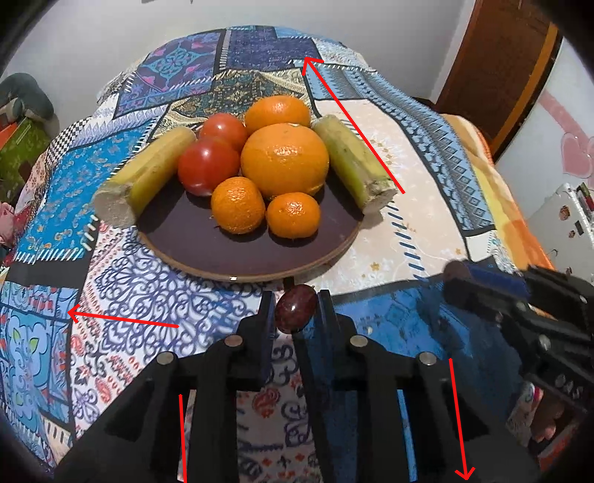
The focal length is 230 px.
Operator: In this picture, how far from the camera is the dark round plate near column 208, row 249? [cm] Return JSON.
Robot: {"estimate_cm": 14.1}
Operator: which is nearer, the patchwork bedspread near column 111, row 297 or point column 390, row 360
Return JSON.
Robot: {"estimate": "point column 390, row 360"}
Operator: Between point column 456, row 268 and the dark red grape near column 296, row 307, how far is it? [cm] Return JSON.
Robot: {"estimate_cm": 10.0}
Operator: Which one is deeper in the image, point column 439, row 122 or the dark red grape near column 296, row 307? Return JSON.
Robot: {"estimate": "point column 439, row 122"}
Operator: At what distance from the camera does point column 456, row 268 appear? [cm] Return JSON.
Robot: {"estimate_cm": 11.5}
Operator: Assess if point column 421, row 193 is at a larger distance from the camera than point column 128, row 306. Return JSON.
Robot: {"estimate": true}
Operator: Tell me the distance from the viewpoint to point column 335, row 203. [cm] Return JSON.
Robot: {"estimate_cm": 18.4}
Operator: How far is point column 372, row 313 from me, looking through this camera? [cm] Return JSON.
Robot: {"estimate_cm": 14.0}
